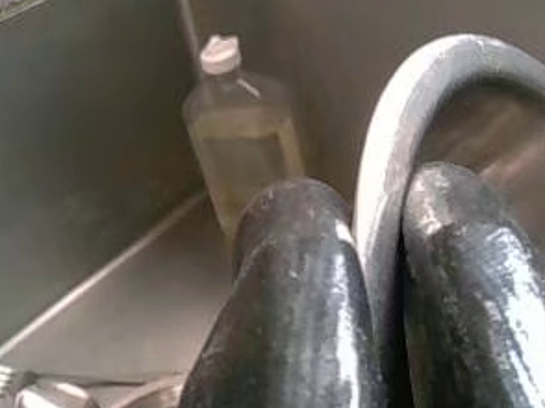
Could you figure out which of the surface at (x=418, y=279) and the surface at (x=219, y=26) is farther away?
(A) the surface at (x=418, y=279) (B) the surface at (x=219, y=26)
B
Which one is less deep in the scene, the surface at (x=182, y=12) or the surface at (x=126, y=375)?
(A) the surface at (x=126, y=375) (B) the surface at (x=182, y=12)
A
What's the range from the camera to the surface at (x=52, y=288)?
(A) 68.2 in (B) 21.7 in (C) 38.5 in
B
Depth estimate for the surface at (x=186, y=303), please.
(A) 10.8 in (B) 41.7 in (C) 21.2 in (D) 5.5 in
C
